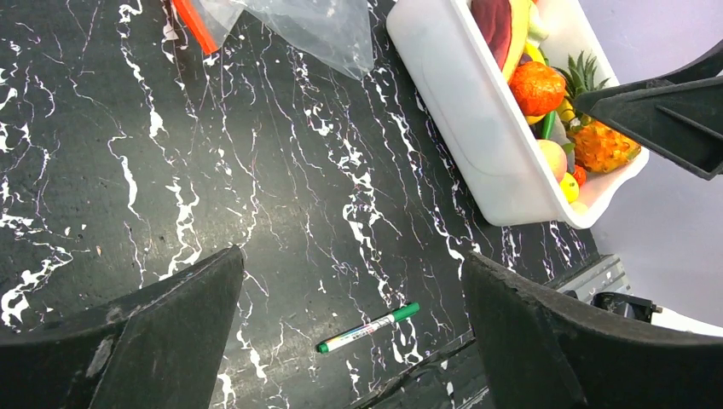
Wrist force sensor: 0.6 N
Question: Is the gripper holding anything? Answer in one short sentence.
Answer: No, the gripper isn't holding anything.

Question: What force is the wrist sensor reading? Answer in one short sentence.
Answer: The wrist sensor reads 0.6 N.

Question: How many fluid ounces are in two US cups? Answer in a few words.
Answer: 16 fluid ounces

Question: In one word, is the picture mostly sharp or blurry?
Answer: Sharp

Question: How far away from the viewer does the tub at x=477, y=128 sit? Tell me briefly.
Answer: Depth: 495 mm.

Question: Measure how far the point at x=171, y=83 and the tub at x=477, y=128 are from each other. Tell me briefly.
Answer: Around 376 mm, point to point.

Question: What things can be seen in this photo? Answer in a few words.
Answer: Marker, clear plastic bag, white bin, fruit

Question: From this vantage point, how far off is the point at x=171, y=83? Tell me briefly.
Answer: Roughly 386 mm.

